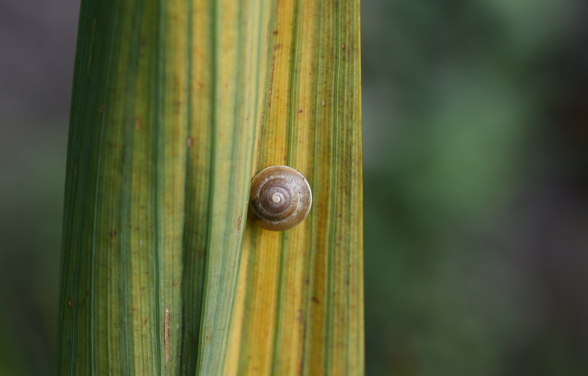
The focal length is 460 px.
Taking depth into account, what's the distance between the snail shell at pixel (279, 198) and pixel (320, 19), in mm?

approx 27 millimetres

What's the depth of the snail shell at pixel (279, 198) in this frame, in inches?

I'd say 2.5 inches.

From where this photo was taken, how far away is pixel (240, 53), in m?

I'd estimate 0.054 metres.

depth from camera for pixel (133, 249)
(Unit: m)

I'd estimate 0.056 metres.

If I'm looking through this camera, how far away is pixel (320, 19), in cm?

6.7 centimetres, roughly.

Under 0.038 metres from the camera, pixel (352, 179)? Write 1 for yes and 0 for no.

0

